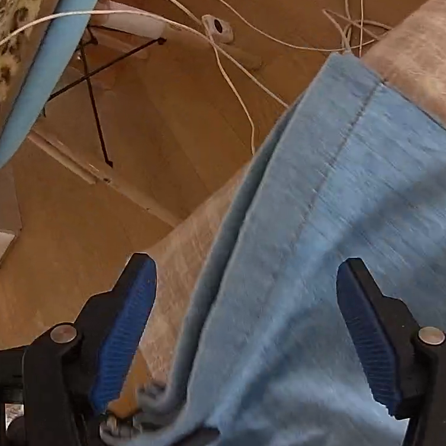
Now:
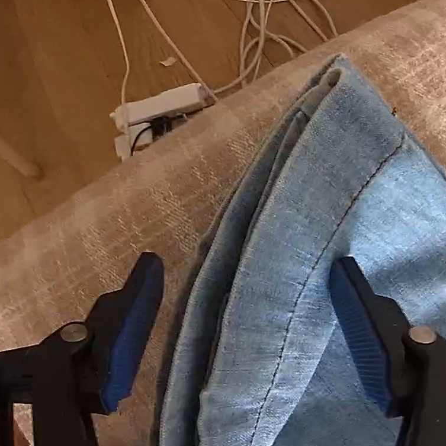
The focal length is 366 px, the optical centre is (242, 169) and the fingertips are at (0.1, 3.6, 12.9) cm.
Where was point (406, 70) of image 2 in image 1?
[405, 60]
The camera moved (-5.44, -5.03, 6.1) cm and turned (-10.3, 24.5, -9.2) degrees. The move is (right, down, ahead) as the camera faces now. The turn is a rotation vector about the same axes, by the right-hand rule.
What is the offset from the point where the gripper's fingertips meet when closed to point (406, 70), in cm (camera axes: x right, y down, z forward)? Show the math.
Match in image 1: (405, 60)
Lens distortion: noticeable, but triangulation still works here
Corrected for the turn = (405, 60) rotated by (10.3, -24.5, 9.2) degrees = (263, 13)
Disparity in x = 263 - 406 = -143 px
Pixels from centre = 263 - 242 = 21 px
Depth = (focal length · move right - pixels from centre · move ahead) / disparity = (366 · (-5.44) - 21 · 6.1) / (-143) = (-1991.04 - 128.1) / (-143) = -2119.14 / (-143) = 14.8 cm
Right of the camera ≈ 7.4 cm
Down from the camera ≈ -4.4 cm
Offset = (right, down, depth) - fingertips = (7.4, -4.4, 14.8) - (0.1, 3.6, 12.9) = (7.3, -8.0, 1.9) cm
Between the fingers? no
